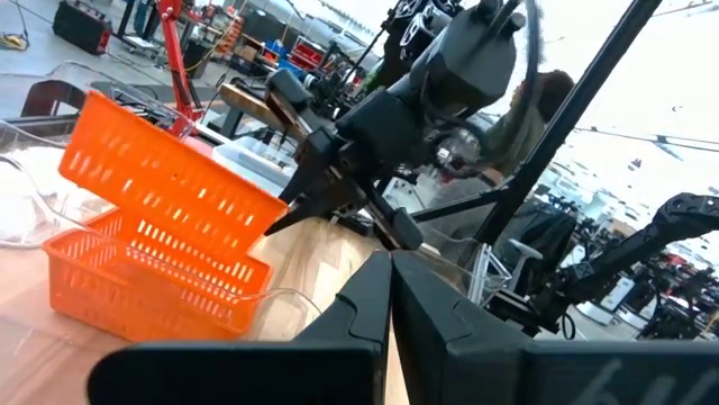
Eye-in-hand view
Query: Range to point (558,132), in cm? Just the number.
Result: 73.2
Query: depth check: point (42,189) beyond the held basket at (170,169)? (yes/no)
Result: yes
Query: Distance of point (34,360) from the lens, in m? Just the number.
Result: 0.242
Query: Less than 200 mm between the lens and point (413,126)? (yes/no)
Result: no
